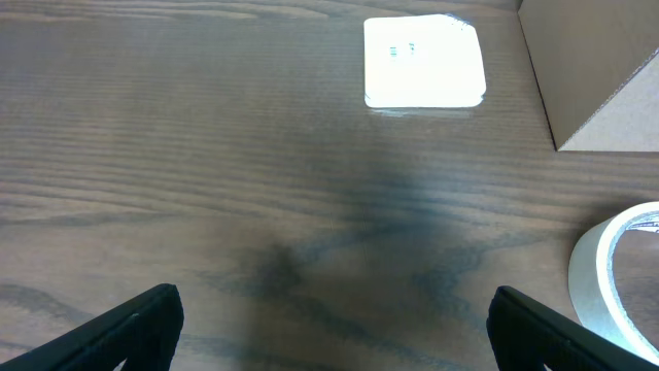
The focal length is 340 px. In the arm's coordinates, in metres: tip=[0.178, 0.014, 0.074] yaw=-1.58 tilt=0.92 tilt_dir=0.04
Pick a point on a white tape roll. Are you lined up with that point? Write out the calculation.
White tape roll: pixel (604, 319)
Spot straight below the gripper: (339, 325)
Offset right in the image ~ 0.121 m
Offset up in the image ~ 0.002 m
Image right, in the arm's axes = (cos(yaw), sin(yaw)) = (cos(-1.58), sin(-1.58)) = (-0.009, -1.000)
Image up, in the arm's axes = (-sin(yaw), cos(yaw)) = (1.000, -0.009)
Move = offset right * image right + offset up * image up = 0.121 * (-0.009, -1.000) + 0.002 * (1.000, -0.009) = (0.001, -0.121) m
Goal = tip + move = (0.178, 0.014) + (0.001, -0.121) = (0.179, -0.107) m
Length of the move = sqrt(0.001**2 + (-0.121)**2) = 0.121 m
Lined up (within 0.02 m)? 0.121 >= 0.02, so no
